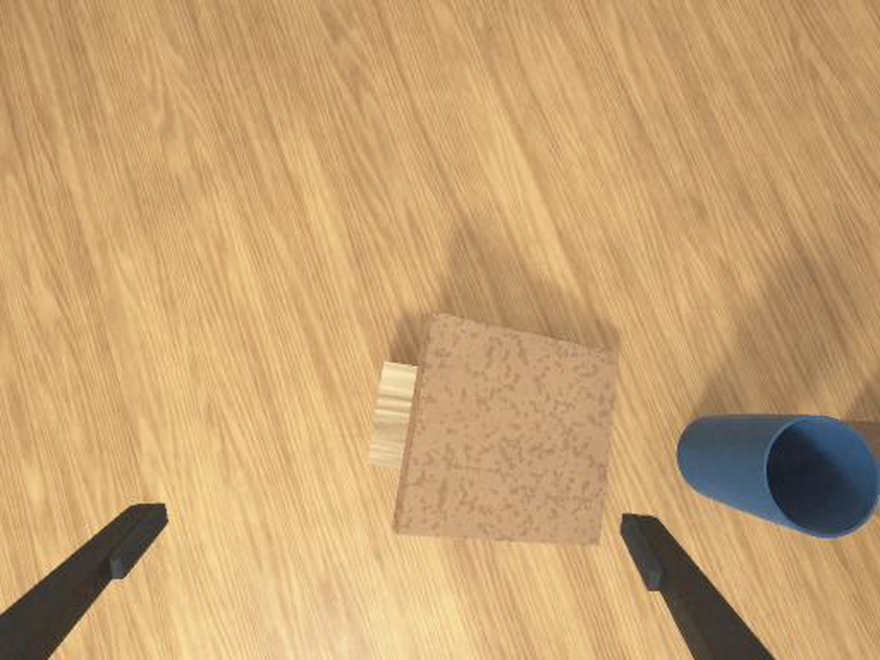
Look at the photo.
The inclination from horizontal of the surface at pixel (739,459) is 90°.
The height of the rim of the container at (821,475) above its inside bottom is 79 millimetres.
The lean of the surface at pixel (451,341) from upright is 70°.
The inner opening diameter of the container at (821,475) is 53 millimetres.
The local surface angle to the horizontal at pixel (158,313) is 0°.
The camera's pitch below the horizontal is 81°.
